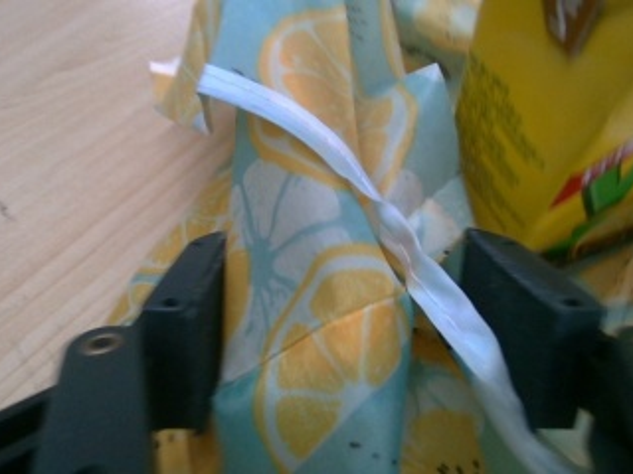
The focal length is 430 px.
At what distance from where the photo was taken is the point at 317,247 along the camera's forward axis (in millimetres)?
82

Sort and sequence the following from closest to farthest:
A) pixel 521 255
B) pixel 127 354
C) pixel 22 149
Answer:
1. pixel 127 354
2. pixel 521 255
3. pixel 22 149

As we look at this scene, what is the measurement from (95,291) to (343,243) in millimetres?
124

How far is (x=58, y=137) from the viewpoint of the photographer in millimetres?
205

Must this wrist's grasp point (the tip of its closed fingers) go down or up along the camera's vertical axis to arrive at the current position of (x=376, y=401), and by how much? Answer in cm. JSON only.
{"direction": "down", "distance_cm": 2.0}

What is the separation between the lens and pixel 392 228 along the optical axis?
0.295ft

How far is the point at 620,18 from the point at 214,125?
159mm

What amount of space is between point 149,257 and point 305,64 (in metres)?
0.11

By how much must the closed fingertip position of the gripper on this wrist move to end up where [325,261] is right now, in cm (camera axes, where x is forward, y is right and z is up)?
(-3.4, -0.4, 0.3)

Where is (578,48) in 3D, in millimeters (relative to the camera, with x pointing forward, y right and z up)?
(84, 50, 36)

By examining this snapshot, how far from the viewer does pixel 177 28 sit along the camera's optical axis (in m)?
0.23

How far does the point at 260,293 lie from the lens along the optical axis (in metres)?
0.09

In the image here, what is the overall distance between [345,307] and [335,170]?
1.11 inches

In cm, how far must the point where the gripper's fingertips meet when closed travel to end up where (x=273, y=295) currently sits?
3.4

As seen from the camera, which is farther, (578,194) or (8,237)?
(8,237)

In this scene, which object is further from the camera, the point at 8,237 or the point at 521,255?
the point at 8,237

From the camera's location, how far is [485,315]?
8.9cm

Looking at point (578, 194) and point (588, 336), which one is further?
point (578, 194)

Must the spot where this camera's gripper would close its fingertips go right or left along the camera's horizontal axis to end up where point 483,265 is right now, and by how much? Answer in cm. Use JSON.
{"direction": "right", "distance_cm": 2.8}

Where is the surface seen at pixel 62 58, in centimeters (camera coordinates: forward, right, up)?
(23.4, -14.2, 10.0)

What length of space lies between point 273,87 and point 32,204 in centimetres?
15.5

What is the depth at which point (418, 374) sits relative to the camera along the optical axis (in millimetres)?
112

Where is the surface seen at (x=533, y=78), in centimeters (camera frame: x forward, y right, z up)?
(9.8, 4.9, 3.6)

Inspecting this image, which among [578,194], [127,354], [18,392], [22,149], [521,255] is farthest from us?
[22,149]

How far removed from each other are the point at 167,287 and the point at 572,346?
0.225ft

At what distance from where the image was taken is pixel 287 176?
0.290ft

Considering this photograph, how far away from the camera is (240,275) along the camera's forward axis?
89 mm
